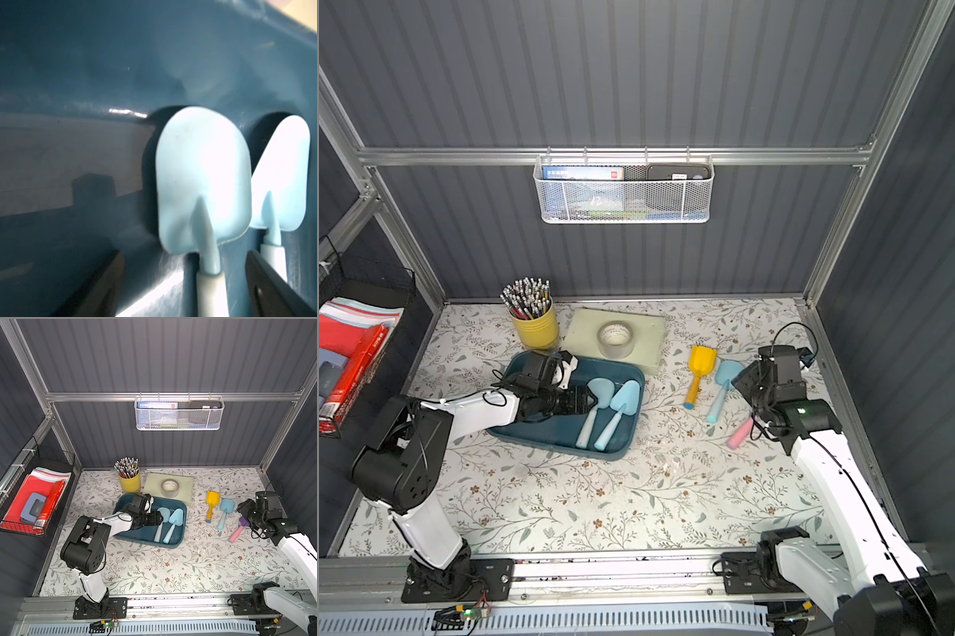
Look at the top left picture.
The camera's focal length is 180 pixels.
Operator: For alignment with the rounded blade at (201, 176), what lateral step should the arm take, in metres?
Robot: Right by 0.012 metres.
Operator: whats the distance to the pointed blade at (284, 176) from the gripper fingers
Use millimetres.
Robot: About 110 millimetres.
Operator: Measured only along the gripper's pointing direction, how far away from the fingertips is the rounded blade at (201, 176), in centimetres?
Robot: About 4.0 centimetres.
